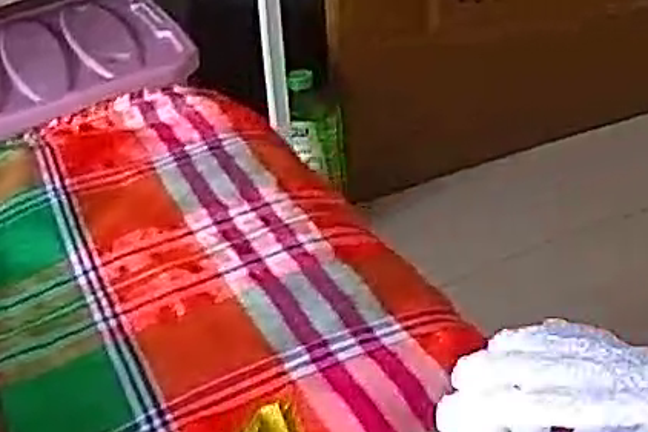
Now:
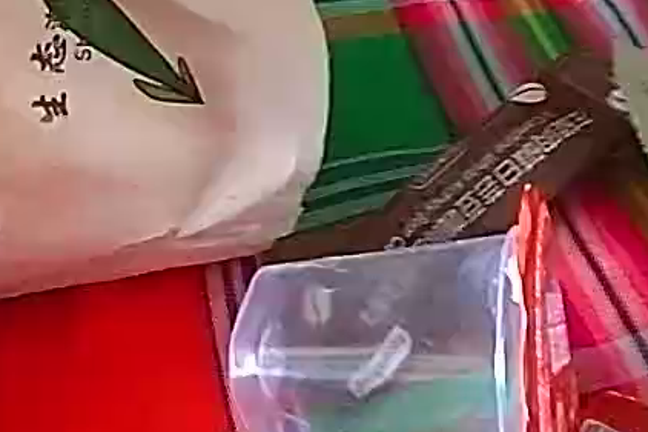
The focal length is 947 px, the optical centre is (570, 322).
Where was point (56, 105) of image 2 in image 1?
out of view
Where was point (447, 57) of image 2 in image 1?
out of view
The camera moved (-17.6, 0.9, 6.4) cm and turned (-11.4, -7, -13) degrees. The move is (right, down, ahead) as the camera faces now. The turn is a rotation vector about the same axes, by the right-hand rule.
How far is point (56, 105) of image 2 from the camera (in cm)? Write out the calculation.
Match in image 1: out of view, so can't triangulate
Estimated depth ≈ 10.9 cm
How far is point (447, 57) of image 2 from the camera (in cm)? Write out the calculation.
Match in image 1: out of view, so can't triangulate
Estimated depth ≈ 20.6 cm
